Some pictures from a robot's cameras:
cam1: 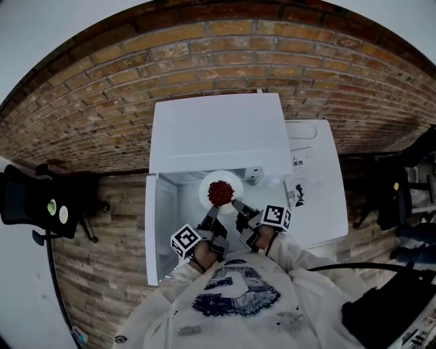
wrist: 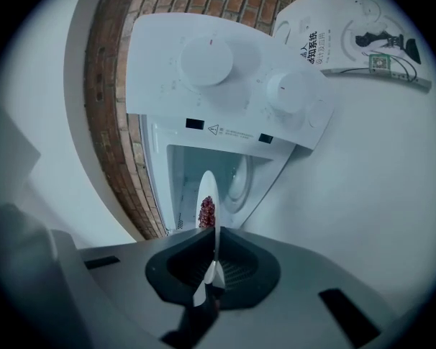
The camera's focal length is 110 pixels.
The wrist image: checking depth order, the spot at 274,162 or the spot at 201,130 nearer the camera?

the spot at 201,130

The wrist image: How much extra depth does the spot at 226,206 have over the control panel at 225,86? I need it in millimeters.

304 mm

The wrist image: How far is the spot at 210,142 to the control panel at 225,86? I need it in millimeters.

75 mm

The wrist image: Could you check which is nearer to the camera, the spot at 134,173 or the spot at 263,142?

the spot at 263,142

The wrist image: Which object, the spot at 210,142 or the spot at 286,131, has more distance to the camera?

the spot at 210,142

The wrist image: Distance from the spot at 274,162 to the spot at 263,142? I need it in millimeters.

51 mm

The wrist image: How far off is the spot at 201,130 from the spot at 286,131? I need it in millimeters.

105 mm

